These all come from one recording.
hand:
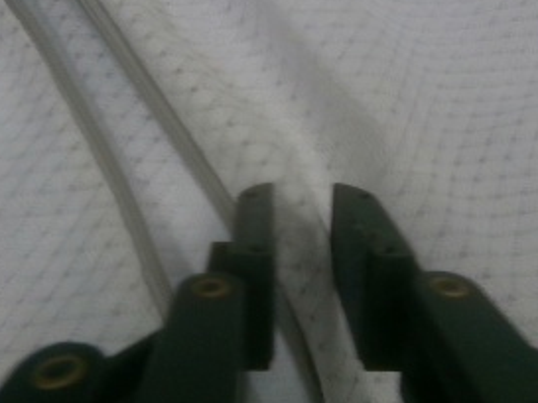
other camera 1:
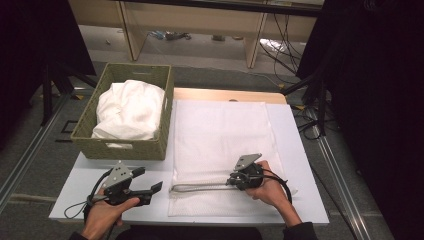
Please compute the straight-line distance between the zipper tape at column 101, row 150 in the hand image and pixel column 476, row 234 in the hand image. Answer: Around 10cm.
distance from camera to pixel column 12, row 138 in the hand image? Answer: Looks like 10cm.
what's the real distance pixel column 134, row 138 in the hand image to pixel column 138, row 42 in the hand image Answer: Somewhere around 3cm.
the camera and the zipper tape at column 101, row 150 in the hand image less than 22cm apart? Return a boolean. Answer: true
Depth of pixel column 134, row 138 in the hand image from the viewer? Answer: It's about 10cm away.
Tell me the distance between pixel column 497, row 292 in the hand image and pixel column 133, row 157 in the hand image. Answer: They're about 9cm apart.
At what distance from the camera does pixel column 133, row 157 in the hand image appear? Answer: Somewhere near 10cm.
